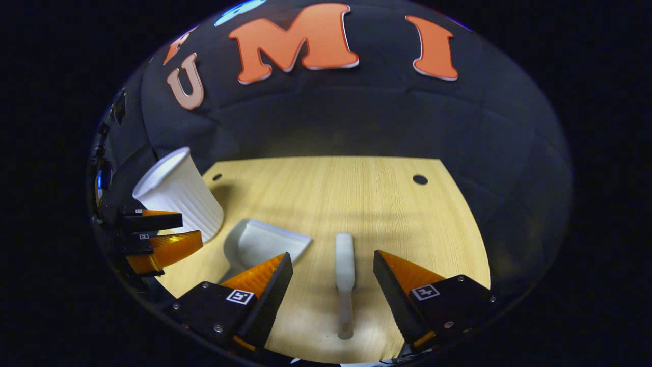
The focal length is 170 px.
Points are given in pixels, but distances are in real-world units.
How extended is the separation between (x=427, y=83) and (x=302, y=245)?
21.02 inches

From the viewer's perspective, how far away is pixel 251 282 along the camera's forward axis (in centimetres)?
8.9

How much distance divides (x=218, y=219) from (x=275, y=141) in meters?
0.32

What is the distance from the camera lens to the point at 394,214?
1.217 feet

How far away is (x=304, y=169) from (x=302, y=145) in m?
0.09

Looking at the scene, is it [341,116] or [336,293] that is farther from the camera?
[341,116]

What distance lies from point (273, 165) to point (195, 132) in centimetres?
37.5

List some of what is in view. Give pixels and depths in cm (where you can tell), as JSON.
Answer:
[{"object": "small broom", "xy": [345, 278]}, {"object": "dustpan", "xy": [262, 244], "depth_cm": 31.0}]

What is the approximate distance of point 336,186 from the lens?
450 mm

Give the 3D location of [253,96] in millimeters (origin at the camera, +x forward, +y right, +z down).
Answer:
(350, -199, -283)

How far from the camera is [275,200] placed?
0.43 meters

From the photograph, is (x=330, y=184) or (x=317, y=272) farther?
(x=330, y=184)

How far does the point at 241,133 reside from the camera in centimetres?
46.7

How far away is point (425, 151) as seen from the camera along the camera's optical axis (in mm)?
451

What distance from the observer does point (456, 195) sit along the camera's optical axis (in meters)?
0.39

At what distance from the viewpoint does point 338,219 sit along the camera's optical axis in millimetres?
374

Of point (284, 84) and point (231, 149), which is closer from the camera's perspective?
point (284, 84)

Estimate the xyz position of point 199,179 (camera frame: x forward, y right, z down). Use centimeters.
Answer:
(28.5, -28.4, -2.2)
